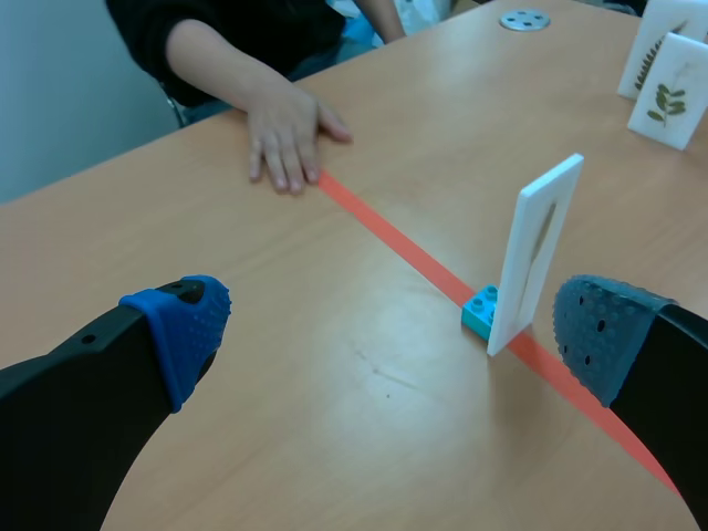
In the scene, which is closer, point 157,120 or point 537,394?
point 537,394

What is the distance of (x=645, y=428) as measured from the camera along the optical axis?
86 millimetres

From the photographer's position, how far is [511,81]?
22.08 inches

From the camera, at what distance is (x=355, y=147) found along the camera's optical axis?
0.491m

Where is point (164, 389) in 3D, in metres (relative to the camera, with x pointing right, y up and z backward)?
(-0.041, -0.025, -0.092)

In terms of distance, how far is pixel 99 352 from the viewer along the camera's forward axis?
7.3 centimetres

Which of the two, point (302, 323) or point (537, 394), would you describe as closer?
point (537, 394)

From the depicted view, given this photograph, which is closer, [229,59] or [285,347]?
[285,347]

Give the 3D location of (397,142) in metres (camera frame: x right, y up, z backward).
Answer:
(0.046, 0.150, -0.491)

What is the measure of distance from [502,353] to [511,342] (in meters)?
0.012

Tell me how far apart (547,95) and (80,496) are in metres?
0.597

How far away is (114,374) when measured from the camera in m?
0.077

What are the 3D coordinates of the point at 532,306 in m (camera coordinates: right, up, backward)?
(0.124, -0.023, -0.307)

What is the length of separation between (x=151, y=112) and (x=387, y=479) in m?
0.954

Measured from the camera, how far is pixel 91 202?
46.5 centimetres

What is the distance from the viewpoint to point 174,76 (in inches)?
23.63

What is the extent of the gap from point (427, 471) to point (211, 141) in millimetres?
442

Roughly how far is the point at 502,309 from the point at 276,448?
0.170 m

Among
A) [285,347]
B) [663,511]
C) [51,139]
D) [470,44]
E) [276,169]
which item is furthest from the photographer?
[51,139]

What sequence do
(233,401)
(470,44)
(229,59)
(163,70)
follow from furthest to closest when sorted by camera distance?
(470,44)
(163,70)
(229,59)
(233,401)

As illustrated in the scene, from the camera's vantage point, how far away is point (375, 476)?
265 millimetres

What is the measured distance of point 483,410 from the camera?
286 mm

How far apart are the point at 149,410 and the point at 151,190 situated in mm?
438
